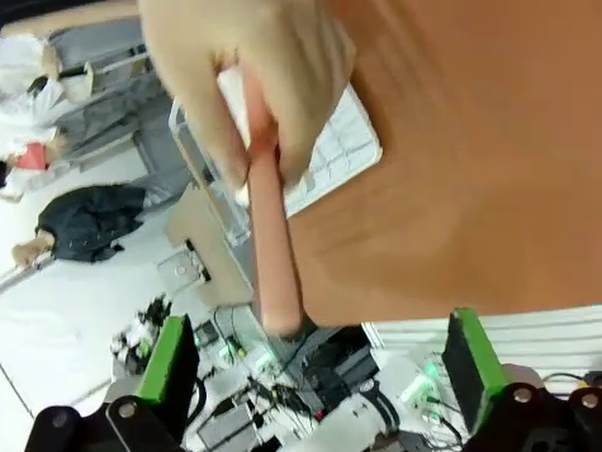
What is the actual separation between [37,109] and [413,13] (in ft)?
6.851

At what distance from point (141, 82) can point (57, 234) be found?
1.619 meters

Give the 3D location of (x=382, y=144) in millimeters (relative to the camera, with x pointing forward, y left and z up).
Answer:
(673, -121, 121)

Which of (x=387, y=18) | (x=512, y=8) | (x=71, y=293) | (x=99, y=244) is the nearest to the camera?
(x=512, y=8)

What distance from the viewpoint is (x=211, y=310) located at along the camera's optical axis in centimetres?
286.1

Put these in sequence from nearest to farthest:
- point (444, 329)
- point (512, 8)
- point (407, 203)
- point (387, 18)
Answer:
point (512, 8) → point (387, 18) → point (407, 203) → point (444, 329)

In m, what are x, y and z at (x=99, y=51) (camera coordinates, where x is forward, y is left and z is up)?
(1.956, 0.982, 0.827)

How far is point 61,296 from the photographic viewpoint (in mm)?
3160

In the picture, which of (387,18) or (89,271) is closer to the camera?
(387,18)

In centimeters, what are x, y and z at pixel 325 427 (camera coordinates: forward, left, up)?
(93.0, -4.8, -43.7)

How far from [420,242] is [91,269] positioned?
314.9 cm

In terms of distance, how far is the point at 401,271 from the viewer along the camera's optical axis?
30.45 inches

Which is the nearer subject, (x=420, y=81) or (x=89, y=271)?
(x=420, y=81)

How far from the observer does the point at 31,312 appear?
306.0 cm

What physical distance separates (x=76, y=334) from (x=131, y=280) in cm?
61.5

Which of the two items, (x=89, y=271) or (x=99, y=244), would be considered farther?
(x=89, y=271)

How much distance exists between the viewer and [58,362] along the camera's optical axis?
307.5 centimetres

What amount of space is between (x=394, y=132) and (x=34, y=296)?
3352 mm

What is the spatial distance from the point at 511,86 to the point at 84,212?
278.2 cm

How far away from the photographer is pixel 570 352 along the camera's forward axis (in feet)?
2.118

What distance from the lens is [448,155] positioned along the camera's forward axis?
57.0 cm

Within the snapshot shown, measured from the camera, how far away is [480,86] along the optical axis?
478mm

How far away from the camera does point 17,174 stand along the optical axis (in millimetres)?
3030
